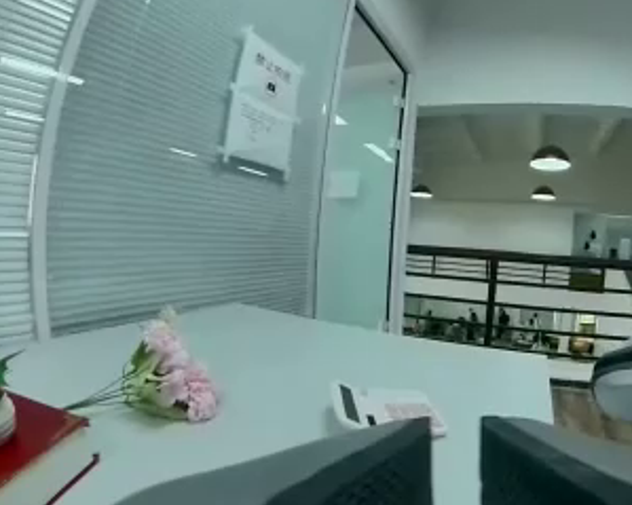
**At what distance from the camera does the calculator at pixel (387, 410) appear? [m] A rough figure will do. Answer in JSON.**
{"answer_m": 0.40}

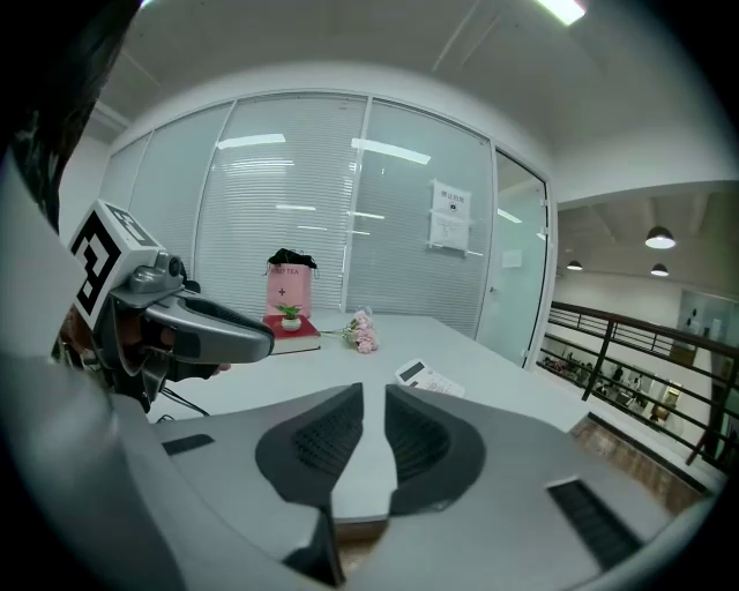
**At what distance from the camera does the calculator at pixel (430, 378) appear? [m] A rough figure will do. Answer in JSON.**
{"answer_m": 0.40}

